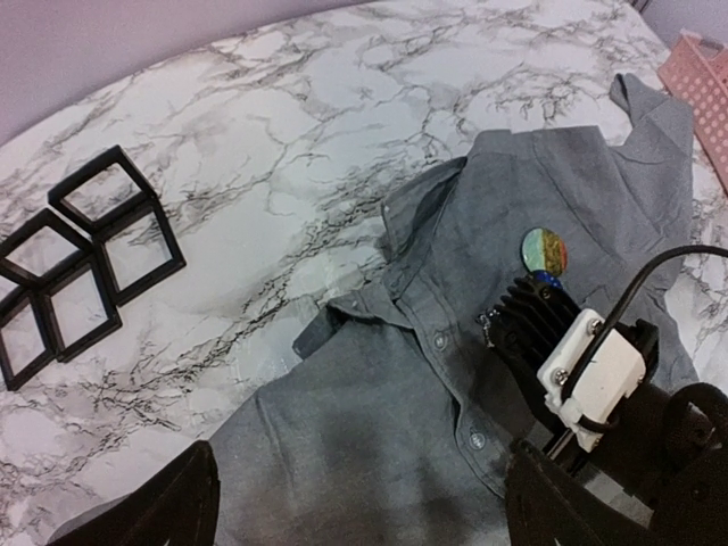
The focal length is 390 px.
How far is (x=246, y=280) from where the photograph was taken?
282mm

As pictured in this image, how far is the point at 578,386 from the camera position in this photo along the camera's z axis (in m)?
0.134

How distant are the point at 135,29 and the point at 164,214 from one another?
21.8 centimetres

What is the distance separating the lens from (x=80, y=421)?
237 mm

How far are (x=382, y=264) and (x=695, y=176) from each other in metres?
0.417

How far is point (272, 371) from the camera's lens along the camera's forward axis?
26.2 centimetres

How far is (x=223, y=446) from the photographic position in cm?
22.8

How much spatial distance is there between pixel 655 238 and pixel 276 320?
35.9cm

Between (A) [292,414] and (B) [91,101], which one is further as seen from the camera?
(B) [91,101]

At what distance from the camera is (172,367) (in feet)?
0.846

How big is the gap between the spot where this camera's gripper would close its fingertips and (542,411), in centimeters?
13.2

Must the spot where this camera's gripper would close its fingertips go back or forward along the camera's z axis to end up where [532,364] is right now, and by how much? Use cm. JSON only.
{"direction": "forward", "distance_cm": 5.0}

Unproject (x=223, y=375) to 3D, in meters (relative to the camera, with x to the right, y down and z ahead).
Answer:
(-0.099, 0.078, 0.259)

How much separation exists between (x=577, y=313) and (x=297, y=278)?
0.197 metres

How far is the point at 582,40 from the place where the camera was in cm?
40.7

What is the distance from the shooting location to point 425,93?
34.8 centimetres

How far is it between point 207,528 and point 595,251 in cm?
33.7

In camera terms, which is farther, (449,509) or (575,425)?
(449,509)

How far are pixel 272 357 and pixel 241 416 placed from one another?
48 mm

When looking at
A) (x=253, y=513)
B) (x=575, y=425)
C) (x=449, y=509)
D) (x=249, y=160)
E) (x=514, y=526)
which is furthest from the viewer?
(x=249, y=160)

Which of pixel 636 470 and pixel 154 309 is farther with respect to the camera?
pixel 154 309

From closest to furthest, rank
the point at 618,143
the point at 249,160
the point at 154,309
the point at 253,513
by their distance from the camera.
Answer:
the point at 253,513 → the point at 154,309 → the point at 249,160 → the point at 618,143

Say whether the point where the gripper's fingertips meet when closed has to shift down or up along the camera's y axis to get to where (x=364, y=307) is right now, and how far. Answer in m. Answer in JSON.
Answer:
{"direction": "up", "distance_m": 0.025}

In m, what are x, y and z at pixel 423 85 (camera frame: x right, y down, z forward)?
(0.062, -0.178, 0.352)

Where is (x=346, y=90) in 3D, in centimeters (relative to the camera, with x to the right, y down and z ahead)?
(-1.4, -16.8, 34.4)

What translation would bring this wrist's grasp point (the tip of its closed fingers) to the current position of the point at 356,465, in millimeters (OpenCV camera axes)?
(-3, 78, 139)

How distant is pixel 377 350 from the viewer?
0.830 ft
